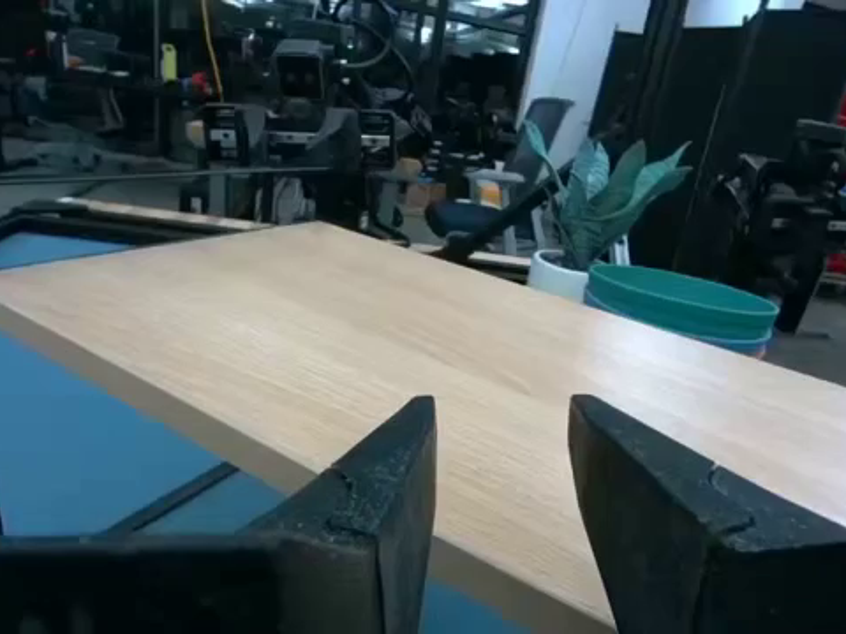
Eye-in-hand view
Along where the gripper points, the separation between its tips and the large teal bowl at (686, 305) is 231 millimeters.
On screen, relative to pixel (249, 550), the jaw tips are higher.
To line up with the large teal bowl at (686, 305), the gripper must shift right.
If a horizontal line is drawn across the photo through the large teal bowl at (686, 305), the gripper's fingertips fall below it.
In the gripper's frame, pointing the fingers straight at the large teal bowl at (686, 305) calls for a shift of 131 millimeters right and 52 millimeters down.
